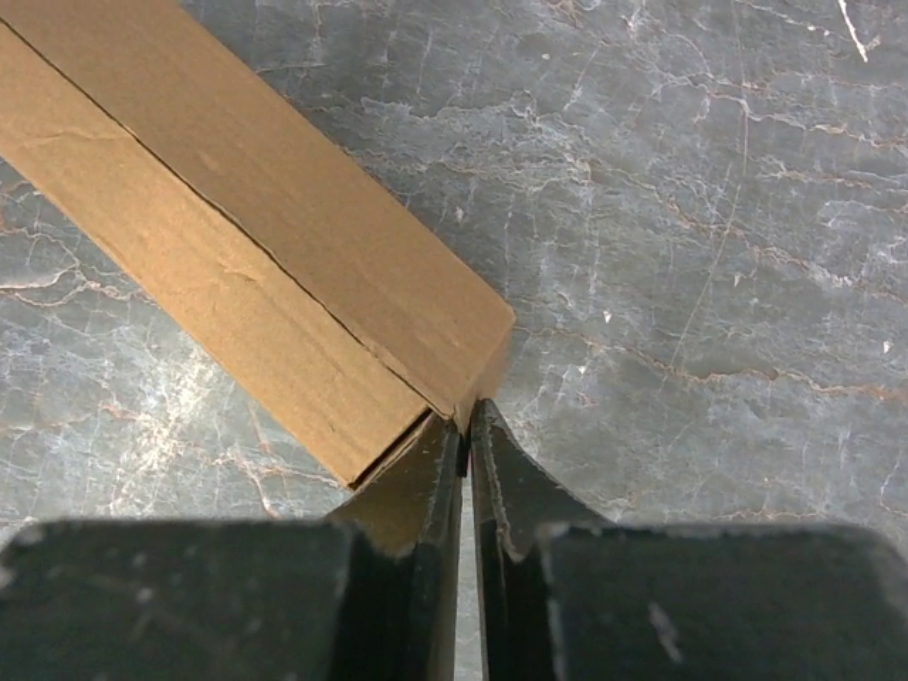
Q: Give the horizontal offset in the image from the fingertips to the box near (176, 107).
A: left 68mm
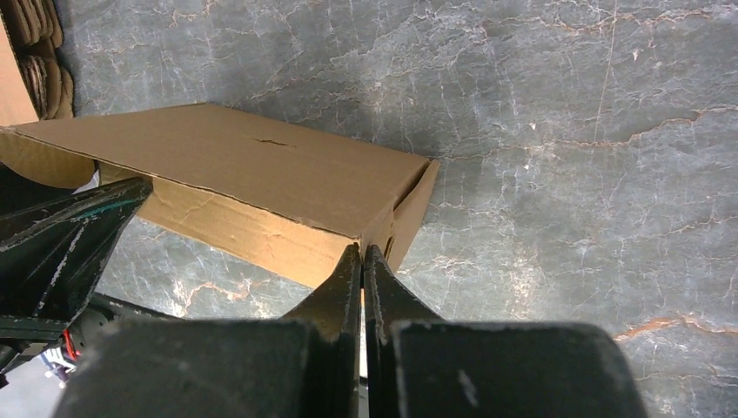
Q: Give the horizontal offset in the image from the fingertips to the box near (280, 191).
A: left 36mm
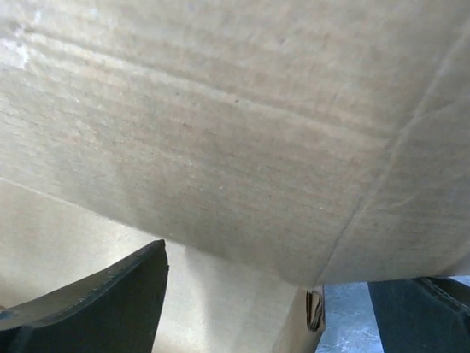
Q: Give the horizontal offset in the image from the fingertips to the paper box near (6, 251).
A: left 131mm
